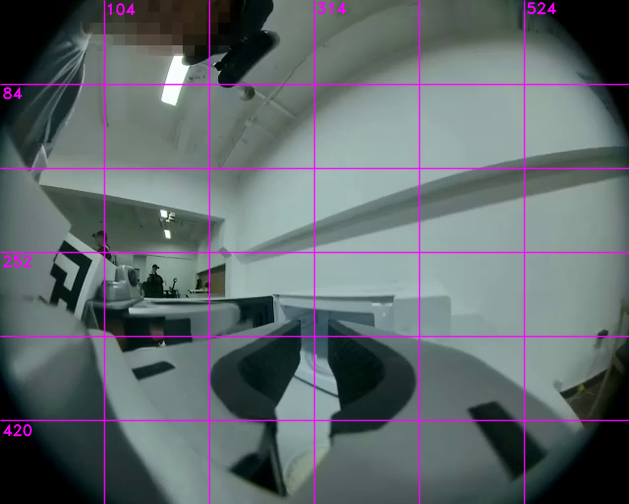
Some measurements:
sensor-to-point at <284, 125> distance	1.53 meters
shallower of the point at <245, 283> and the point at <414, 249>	the point at <414, 249>
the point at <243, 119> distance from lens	1.42 meters
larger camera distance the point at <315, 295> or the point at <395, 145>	the point at <395, 145>
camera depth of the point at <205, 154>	1.89 meters
